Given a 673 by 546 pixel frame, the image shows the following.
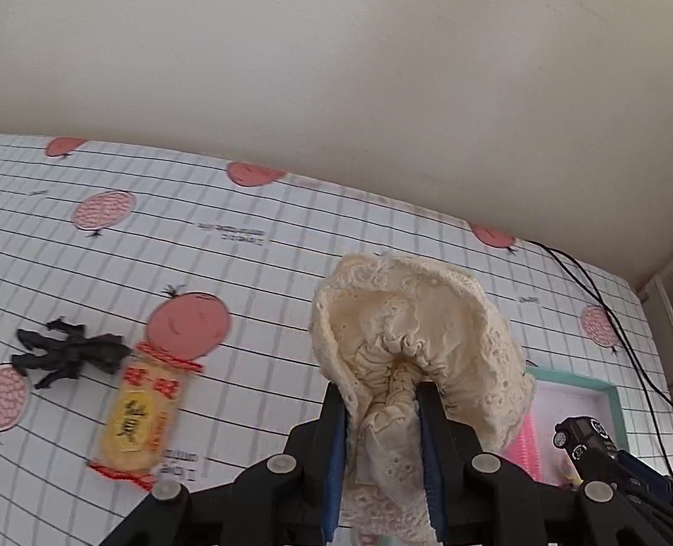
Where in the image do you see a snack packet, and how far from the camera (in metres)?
(145, 416), 0.204 metres

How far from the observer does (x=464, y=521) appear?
0.194 feet

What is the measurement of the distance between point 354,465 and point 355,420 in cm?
1.6

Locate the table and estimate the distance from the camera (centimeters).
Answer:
(270,269), 33.2 centimeters

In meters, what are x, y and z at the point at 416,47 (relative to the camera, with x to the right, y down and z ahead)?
(0.079, -0.248, 0.350)

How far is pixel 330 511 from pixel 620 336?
46.1 cm

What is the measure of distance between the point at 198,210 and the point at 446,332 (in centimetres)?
32.1

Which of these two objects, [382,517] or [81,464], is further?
[81,464]

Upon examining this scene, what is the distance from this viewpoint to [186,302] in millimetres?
293

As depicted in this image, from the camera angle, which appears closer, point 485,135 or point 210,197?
point 210,197

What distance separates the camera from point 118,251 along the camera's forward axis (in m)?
0.311

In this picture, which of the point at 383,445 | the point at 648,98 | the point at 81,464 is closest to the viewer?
the point at 383,445

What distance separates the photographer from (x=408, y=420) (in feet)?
0.330

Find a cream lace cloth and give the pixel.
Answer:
[416,330]

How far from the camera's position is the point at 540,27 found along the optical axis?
29.8cm

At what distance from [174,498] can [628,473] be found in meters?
0.219

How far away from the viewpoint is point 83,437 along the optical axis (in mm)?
203

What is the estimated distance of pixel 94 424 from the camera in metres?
0.212

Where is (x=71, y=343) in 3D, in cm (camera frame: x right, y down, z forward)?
(-19.5, 4.7, 22.0)

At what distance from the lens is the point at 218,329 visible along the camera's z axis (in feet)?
0.933
